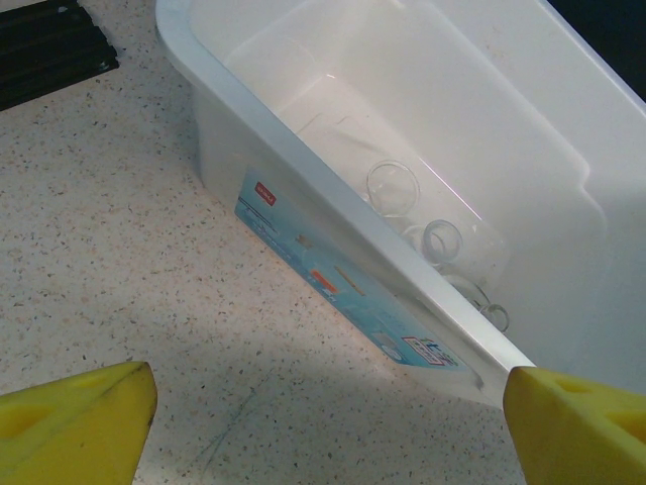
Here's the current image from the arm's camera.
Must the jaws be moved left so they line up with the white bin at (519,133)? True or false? false
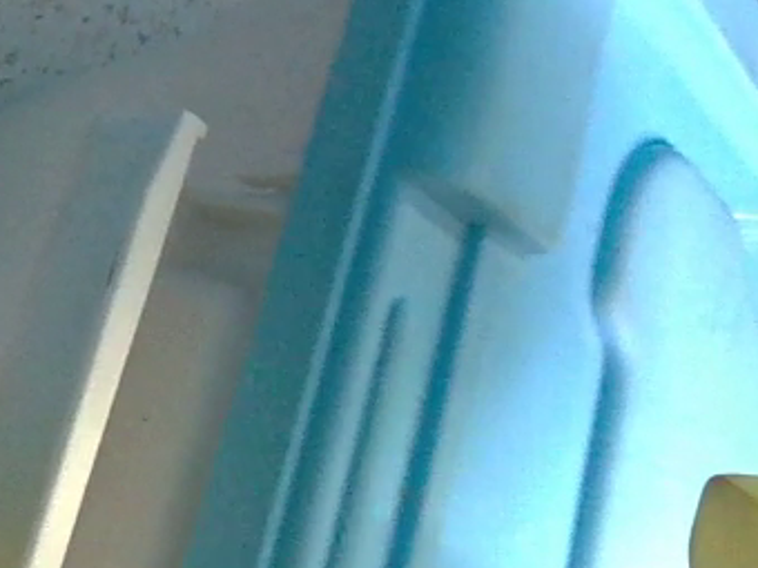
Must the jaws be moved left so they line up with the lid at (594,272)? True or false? false
